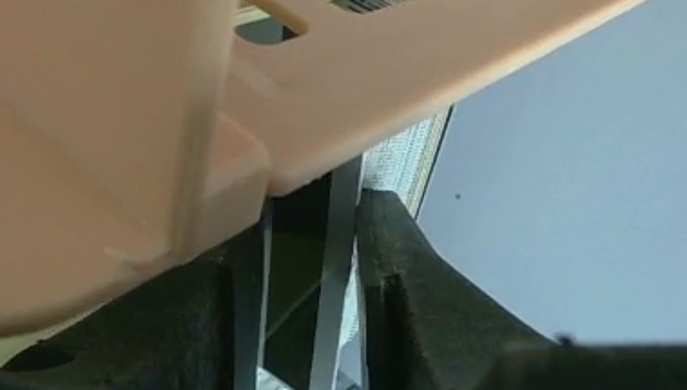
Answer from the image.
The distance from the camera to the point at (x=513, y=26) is 0.083 metres.
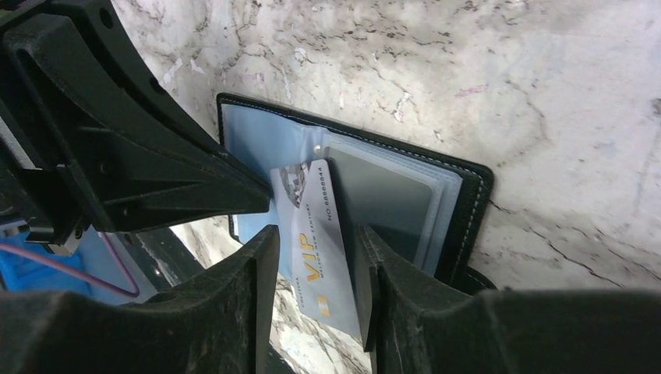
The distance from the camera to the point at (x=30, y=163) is 0.126 metres.
